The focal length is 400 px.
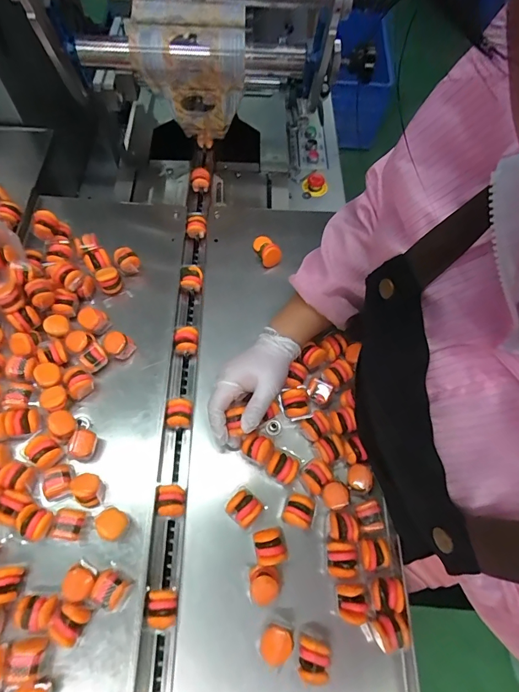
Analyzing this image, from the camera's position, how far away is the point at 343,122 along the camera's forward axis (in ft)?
5.75

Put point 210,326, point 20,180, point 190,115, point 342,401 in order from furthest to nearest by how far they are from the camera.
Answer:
1. point 20,180
2. point 190,115
3. point 210,326
4. point 342,401

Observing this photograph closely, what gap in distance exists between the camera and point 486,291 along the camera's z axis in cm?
26.3

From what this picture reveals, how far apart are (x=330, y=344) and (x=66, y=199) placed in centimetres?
46.5

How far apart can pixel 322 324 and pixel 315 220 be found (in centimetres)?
24.6

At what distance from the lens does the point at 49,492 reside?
42.5 cm

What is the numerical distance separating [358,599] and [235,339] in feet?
1.10

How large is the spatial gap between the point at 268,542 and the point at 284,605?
0.222 feet

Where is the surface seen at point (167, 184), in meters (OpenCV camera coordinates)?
(-0.155, -0.272, 0.679)

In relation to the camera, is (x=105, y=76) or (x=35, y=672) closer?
(x=35, y=672)

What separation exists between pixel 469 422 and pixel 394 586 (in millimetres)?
245

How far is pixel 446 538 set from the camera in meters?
0.25

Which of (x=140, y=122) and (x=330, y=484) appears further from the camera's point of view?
(x=140, y=122)

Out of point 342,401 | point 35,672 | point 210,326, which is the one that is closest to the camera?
point 35,672

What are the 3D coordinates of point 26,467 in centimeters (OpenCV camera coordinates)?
(-25.2, 13.1, 43.4)

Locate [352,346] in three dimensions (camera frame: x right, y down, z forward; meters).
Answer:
(0.120, 0.001, 0.517)

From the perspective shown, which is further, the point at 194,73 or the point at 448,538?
the point at 194,73

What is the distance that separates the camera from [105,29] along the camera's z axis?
71.8 centimetres

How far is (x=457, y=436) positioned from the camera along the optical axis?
0.860 ft

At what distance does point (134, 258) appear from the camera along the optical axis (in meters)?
0.56

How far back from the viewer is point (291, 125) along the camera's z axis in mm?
1007

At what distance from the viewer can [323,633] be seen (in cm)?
40.8

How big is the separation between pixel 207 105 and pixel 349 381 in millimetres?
458
